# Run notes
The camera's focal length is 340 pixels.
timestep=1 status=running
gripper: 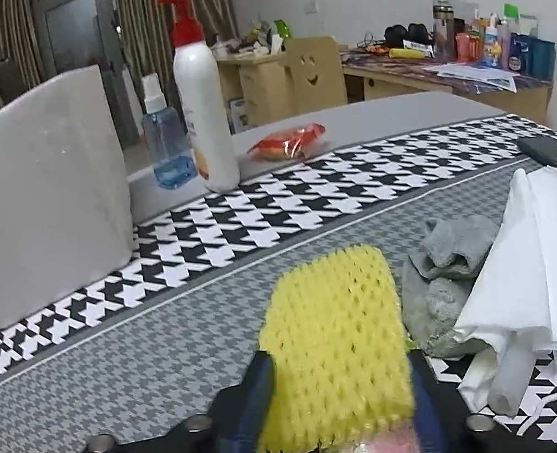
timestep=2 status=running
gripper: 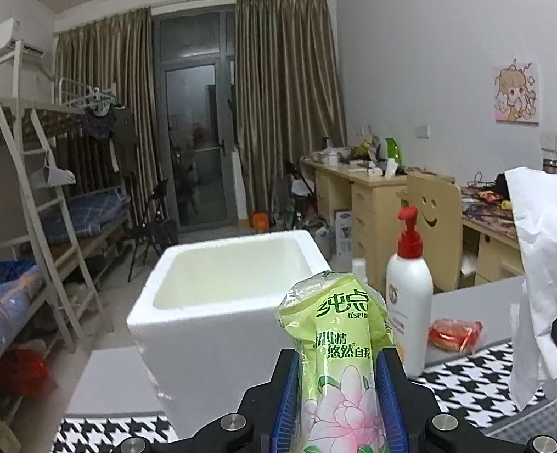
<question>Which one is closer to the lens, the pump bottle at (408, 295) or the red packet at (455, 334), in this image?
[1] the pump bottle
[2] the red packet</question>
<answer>[1]</answer>
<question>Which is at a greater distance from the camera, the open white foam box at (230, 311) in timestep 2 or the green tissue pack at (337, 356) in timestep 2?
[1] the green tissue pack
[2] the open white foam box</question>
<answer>[2]</answer>
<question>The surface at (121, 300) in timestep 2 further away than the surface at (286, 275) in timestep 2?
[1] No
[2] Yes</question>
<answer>[2]</answer>
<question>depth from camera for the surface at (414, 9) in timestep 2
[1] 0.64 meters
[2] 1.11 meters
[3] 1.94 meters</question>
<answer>[3]</answer>
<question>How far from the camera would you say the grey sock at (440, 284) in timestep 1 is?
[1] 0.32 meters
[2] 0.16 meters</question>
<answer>[2]</answer>
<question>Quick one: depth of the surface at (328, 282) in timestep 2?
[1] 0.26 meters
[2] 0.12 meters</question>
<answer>[2]</answer>
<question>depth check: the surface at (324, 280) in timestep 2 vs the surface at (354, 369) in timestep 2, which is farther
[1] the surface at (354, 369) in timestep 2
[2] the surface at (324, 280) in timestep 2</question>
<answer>[2]</answer>
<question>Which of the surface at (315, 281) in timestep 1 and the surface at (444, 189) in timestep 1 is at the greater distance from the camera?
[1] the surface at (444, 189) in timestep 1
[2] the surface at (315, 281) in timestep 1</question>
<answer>[1]</answer>
